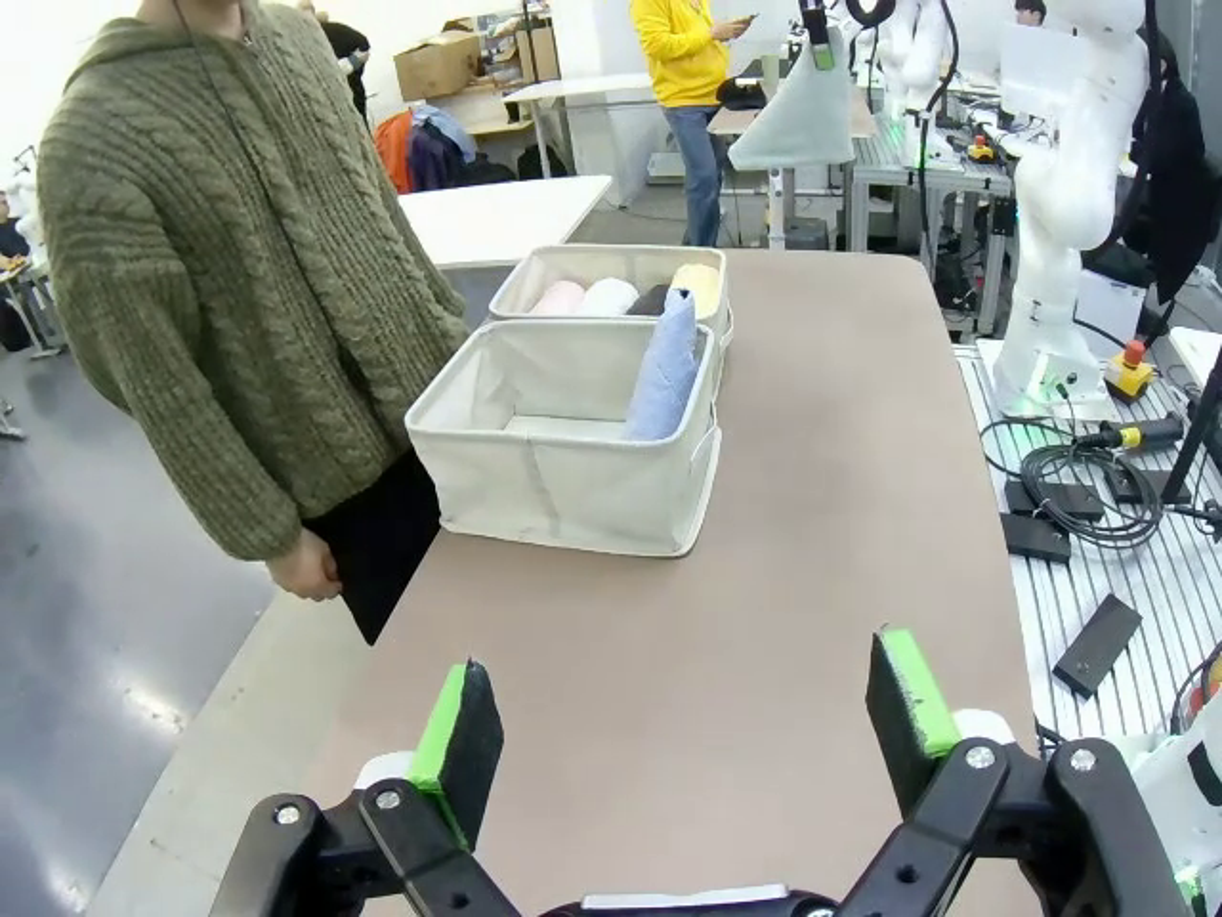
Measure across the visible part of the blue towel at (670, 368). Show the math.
True size: about 5.3 cm
Edge pixels: (644, 361), (695, 376)
Size in the image = sqrt((695 - 644)^2 + (376 - 361)^2) = 53 px
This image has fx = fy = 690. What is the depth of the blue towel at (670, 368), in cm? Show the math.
Depth = focal length * true size / size in the image = 690 * 5.3 / 53 = 69.0 cm
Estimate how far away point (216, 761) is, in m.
1.47
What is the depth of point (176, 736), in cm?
154.0
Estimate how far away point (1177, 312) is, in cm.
255.5
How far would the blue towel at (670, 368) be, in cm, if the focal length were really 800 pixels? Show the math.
Depth = focal length * true size / size in the image = 800 * 5.3 / 53 = 80.0 cm
